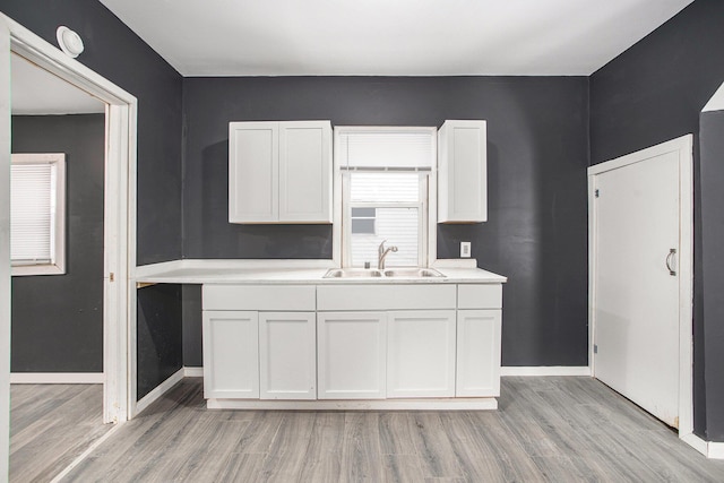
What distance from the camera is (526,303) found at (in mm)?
3043

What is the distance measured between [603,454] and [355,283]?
1714 millimetres

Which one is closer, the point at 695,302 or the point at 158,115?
the point at 695,302

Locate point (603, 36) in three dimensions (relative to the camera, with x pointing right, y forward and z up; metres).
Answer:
(1.68, 2.46, 1.43)

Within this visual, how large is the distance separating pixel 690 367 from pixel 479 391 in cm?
123

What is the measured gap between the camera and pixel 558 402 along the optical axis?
2568 millimetres

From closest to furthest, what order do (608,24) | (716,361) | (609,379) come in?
(716,361)
(608,24)
(609,379)

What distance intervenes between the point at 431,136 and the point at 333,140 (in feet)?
2.79

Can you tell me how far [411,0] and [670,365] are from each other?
2.77 meters

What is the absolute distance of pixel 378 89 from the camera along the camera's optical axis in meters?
3.04

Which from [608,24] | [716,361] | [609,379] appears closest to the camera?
[716,361]

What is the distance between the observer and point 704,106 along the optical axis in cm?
202

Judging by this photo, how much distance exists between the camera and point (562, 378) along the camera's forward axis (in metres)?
2.97

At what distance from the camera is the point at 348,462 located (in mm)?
1906

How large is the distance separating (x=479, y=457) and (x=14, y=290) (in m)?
3.87

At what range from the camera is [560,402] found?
2.57 metres

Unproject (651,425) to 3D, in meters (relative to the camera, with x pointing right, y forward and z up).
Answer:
(1.85, 2.26, -1.18)

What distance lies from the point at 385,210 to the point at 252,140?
1.22 metres

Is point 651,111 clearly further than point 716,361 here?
Yes

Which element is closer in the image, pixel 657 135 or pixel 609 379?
pixel 657 135

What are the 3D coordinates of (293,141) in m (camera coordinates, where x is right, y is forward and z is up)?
(-0.53, 2.72, 0.77)

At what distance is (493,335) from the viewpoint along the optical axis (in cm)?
241

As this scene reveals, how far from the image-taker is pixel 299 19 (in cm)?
227
